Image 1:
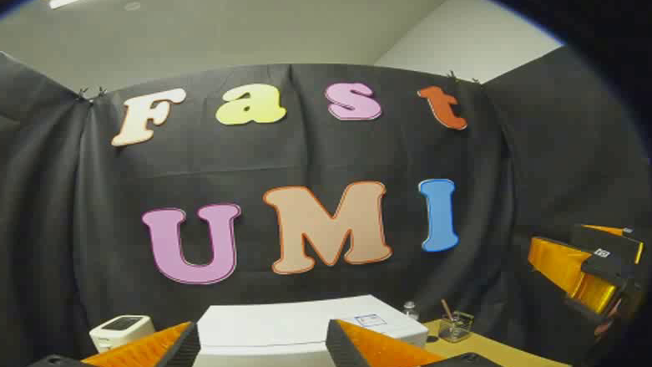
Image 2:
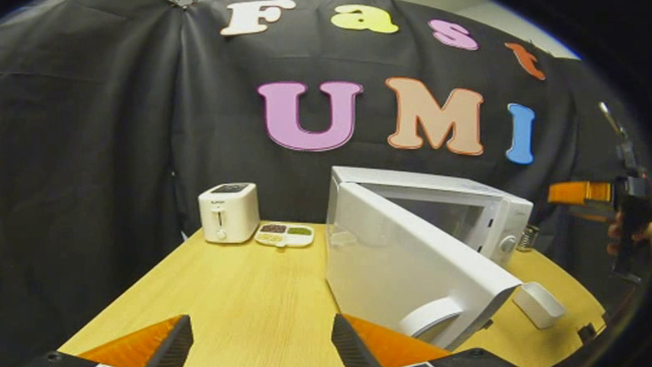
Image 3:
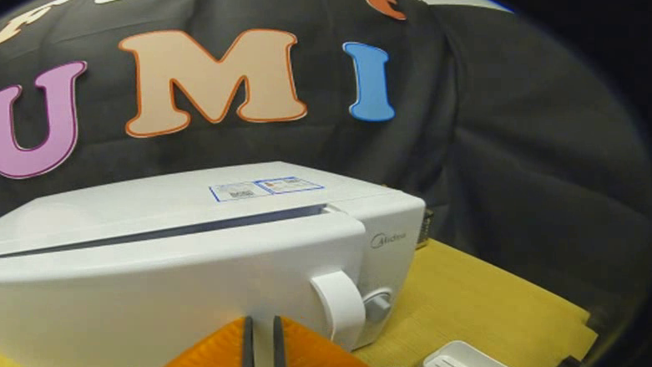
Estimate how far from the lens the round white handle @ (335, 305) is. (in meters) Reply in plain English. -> About 0.126 metres.
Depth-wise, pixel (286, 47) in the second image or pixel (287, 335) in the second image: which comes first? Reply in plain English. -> Pixel (287, 335) in the second image is nearer.
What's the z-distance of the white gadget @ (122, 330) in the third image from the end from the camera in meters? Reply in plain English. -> Roughly 0.434 metres.
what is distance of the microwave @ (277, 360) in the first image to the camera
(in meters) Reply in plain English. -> 0.325 metres or so.
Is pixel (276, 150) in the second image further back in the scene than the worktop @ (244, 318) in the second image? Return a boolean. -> true
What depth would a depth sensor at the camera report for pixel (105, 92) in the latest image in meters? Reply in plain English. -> About 0.328 metres.
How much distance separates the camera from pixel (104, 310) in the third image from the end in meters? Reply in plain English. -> 0.517 metres, roughly.
